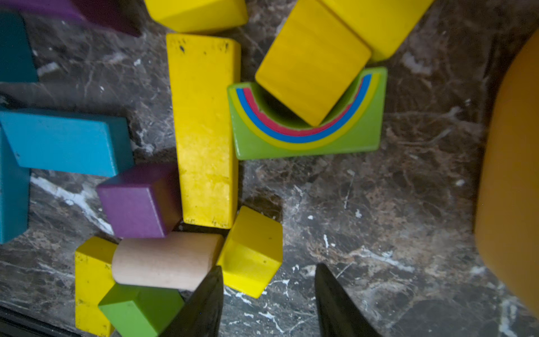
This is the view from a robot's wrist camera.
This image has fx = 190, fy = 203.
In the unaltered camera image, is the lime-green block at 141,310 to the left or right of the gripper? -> left
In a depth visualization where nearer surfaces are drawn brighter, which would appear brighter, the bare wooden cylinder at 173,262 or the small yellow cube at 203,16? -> the small yellow cube
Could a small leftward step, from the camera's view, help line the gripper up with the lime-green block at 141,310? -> yes
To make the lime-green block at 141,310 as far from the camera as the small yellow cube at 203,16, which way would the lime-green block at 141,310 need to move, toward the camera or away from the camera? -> toward the camera
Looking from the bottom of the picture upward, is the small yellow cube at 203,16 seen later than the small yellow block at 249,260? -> yes
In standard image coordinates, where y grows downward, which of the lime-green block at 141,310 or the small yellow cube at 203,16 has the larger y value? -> the lime-green block
